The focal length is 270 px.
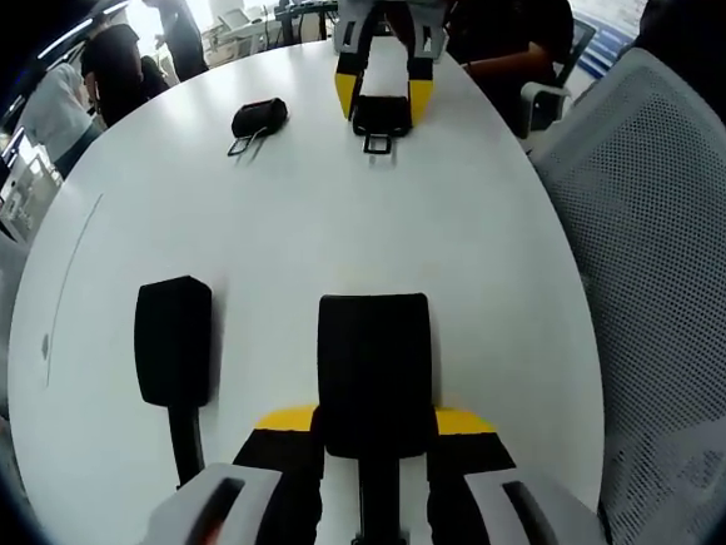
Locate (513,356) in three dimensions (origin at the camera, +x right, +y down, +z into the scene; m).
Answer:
(0.086, 0.047, 0.128)

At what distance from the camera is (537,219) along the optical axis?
169 millimetres

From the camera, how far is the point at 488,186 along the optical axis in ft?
0.60

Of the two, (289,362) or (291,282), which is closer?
(289,362)

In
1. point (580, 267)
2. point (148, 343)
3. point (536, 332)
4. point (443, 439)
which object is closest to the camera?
point (443, 439)

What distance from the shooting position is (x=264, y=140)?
225 mm

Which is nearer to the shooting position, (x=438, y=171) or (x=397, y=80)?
(x=438, y=171)

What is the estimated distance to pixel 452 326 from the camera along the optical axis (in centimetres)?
13.9

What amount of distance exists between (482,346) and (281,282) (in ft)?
0.41

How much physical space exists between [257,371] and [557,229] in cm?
23.0

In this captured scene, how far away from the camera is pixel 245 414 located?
122 millimetres

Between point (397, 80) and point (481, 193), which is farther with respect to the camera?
point (397, 80)

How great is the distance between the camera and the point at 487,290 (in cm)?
14.7

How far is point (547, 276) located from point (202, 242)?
0.818ft

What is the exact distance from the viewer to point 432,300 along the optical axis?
146 mm

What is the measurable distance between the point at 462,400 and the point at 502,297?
2.58 inches

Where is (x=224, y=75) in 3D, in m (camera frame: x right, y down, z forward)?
(-0.278, -0.392, 0.366)

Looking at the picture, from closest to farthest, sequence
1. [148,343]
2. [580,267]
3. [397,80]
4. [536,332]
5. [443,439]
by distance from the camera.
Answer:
[443,439] < [148,343] < [536,332] < [580,267] < [397,80]

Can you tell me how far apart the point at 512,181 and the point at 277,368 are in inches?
8.71

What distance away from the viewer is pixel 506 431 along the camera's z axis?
0.11m

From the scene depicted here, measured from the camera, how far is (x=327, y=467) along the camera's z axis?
0.357 ft

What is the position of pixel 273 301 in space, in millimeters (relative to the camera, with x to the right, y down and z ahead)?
(-53, 17, 151)

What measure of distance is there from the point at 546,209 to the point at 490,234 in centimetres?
6.7
